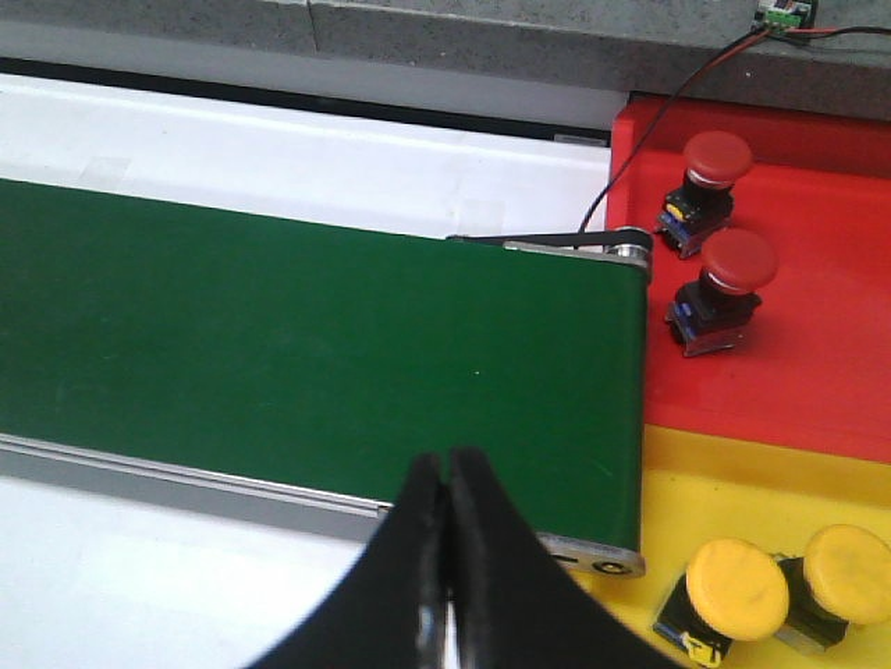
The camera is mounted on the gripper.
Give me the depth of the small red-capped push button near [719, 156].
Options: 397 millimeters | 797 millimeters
397 millimeters
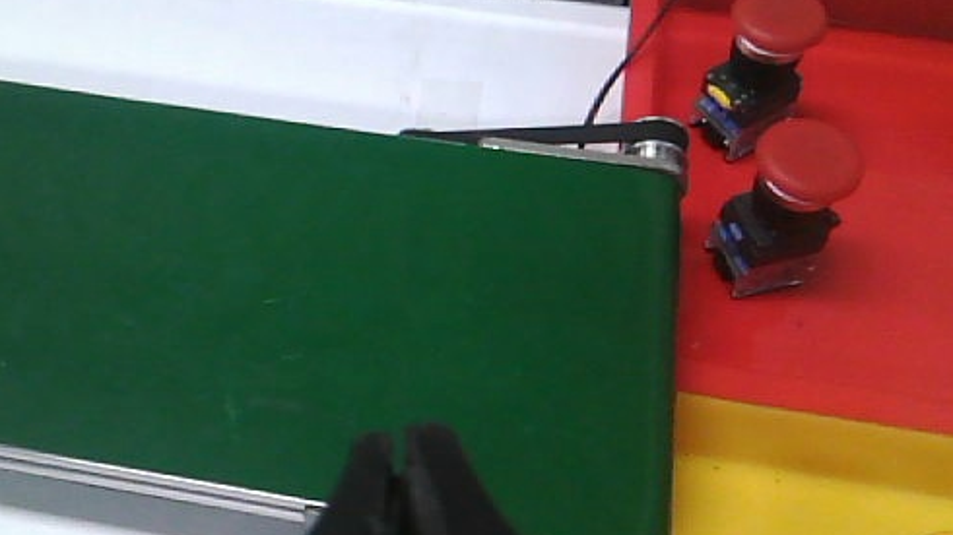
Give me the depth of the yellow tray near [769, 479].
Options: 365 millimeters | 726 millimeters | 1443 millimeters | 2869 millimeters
365 millimeters
